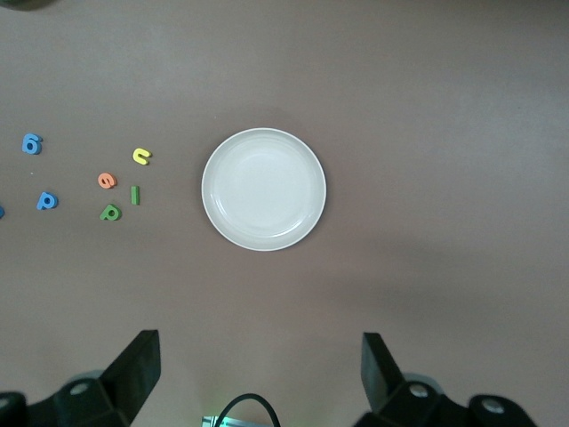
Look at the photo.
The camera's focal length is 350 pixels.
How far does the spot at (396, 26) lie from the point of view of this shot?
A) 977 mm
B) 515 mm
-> B)
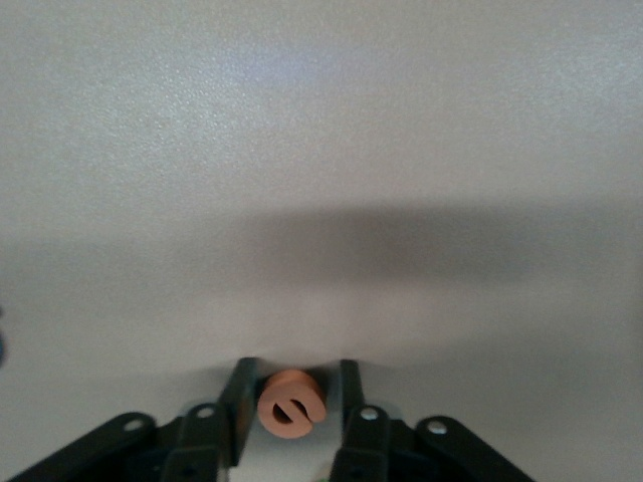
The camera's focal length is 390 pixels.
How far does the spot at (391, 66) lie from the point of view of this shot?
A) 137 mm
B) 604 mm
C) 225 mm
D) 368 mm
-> A)
